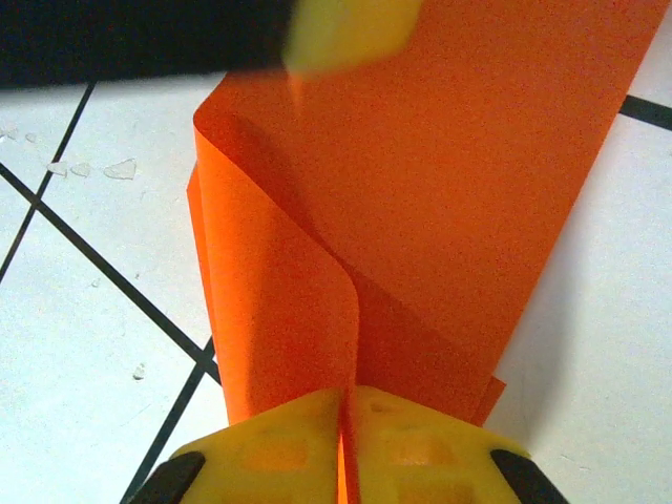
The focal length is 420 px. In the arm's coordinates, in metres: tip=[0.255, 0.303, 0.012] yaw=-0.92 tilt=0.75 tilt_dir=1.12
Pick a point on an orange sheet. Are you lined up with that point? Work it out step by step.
Orange sheet: at (379, 214)
Spot straight below the gripper: (349, 407)
Offset right in the picture ≈ 0.010 m
Offset up in the picture ≈ 0.044 m
Picture right, in the arm's axes = (cos(yaw), sin(yaw)) = (cos(-0.92), sin(-0.92)) = (0.606, -0.796)
Picture up, in the arm's axes = (-sin(yaw), cos(yaw)) = (0.796, 0.606)
Move = offset right × picture right + offset up × picture up = 0.010 × (0.606, -0.796) + 0.044 × (0.796, 0.606) = (0.041, 0.019) m
Target = tip + move = (0.255, 0.303) + (0.041, 0.019) = (0.296, 0.322) m
Length of the move = √(0.041² + 0.019²) = 0.045 m
Lined up (within 0.02 m)? 0.045 ≥ 0.02, so no
